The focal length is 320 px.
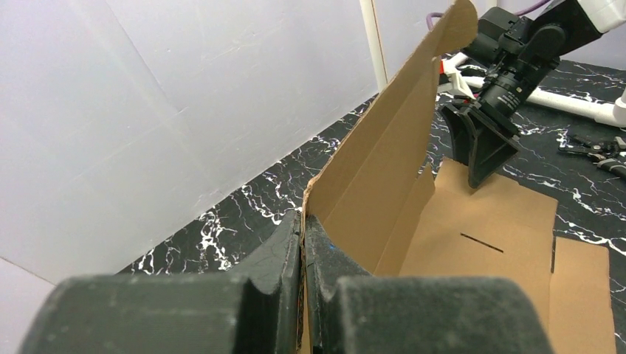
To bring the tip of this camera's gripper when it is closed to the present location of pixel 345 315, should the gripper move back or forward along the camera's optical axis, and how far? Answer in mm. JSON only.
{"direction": "back", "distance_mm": 117}

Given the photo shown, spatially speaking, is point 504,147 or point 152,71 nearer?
point 504,147

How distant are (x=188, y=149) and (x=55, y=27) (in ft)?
0.940

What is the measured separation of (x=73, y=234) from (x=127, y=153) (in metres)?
0.197

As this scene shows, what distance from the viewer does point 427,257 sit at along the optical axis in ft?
1.447

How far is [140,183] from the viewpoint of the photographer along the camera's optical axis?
0.650 m

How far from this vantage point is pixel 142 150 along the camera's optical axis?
0.622 meters

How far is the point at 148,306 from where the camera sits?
0.103 ft

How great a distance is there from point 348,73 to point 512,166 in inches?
16.66

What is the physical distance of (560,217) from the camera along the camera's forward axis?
0.469m

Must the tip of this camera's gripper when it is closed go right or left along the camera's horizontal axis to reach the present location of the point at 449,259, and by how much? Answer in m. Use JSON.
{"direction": "right", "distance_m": 0.199}

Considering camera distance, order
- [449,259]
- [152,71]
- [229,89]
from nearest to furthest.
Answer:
[449,259] < [152,71] < [229,89]

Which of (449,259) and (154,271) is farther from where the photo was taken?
(154,271)

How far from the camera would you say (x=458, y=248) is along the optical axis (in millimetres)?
446

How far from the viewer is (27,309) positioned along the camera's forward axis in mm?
545

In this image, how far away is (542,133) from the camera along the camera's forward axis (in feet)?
1.908

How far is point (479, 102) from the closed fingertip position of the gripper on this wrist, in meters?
0.389

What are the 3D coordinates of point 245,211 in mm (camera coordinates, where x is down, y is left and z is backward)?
(69, 137, -708)

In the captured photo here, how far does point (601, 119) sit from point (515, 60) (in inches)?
10.36

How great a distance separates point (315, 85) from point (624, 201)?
1.936 feet

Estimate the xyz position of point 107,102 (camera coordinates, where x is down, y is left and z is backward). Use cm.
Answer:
(-13.8, 35.2, -55.7)

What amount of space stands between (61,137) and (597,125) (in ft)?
3.067

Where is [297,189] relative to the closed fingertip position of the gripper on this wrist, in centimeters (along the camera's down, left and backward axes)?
(0.3, 2.0, -54.9)

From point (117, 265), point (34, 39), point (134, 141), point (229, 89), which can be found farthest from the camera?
point (117, 265)

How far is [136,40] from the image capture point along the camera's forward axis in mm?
539

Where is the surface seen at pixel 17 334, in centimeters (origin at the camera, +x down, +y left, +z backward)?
(24.3, 45.6, -49.7)

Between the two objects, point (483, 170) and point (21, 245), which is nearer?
point (483, 170)
